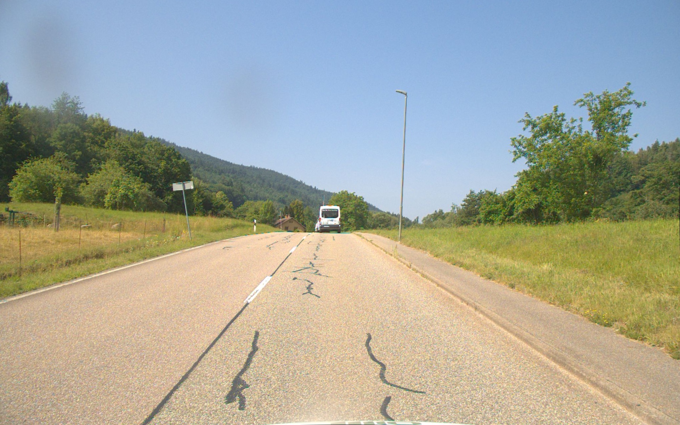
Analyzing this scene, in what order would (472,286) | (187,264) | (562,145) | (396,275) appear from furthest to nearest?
(562,145) > (187,264) > (396,275) > (472,286)

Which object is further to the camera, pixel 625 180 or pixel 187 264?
pixel 625 180

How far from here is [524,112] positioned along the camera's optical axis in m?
27.7

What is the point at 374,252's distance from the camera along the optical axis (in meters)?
22.6

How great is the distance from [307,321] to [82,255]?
1277 cm

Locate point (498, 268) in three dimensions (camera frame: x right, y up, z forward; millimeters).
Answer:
(3647, -1364, 13682)

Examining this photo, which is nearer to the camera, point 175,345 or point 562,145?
point 175,345

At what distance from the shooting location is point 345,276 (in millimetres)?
13754

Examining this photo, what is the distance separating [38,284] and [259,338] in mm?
6286

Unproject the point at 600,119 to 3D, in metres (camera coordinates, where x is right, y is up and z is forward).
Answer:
(11.87, 3.97, 26.65)

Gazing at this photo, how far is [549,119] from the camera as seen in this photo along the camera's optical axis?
27440 mm

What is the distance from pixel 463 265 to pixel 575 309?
23.4 feet

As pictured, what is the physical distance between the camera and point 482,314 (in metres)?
8.86

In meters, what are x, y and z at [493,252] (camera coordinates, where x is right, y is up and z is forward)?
(4.42, -1.24, 17.04)

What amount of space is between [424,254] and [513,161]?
34.5 feet

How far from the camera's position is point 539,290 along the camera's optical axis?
10625mm

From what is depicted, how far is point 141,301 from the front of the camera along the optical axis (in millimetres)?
9498

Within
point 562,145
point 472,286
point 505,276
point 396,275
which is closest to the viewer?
point 472,286

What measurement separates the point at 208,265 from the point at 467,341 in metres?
10.2

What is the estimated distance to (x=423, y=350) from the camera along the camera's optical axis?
6423mm

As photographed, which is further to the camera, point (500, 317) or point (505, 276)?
point (505, 276)

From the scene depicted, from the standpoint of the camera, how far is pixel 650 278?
8941mm

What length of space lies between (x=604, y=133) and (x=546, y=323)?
21.3 m
